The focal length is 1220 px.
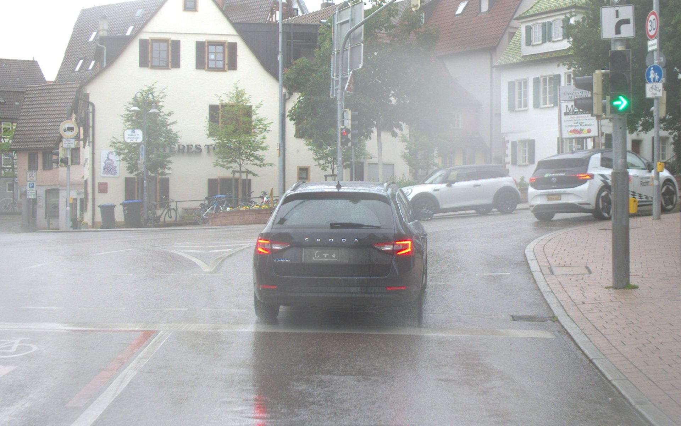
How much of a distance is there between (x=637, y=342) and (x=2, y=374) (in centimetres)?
589

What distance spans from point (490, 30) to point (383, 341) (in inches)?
2668

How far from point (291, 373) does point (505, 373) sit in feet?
7.89

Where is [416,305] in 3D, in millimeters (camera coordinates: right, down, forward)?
(767, 934, 11848)

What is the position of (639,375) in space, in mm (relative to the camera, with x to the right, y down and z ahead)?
(2485, 1362, 10019)

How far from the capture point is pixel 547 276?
1756 centimetres

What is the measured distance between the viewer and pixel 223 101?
5471cm

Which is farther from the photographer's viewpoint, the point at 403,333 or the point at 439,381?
the point at 403,333

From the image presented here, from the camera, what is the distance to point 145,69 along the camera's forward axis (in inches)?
2129

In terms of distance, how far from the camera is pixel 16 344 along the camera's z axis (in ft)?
37.0

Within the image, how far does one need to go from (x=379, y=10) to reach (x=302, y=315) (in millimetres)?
30153

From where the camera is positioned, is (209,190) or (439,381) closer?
(439,381)

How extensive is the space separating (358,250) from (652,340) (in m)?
2.93

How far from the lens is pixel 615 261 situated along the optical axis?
18666mm

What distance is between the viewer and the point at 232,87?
54.8m

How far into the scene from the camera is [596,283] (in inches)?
644

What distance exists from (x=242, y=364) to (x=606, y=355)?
333 cm

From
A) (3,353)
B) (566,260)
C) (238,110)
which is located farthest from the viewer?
(238,110)

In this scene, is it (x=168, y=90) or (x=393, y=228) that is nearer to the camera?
(x=393, y=228)

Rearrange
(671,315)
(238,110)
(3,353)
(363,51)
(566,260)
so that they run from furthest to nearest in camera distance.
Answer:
(238,110)
(363,51)
(566,260)
(671,315)
(3,353)

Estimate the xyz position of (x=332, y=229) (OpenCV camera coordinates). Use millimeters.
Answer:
(-50, 200, 11673)

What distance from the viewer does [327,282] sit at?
462 inches

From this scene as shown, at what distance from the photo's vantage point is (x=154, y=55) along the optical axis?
2132 inches
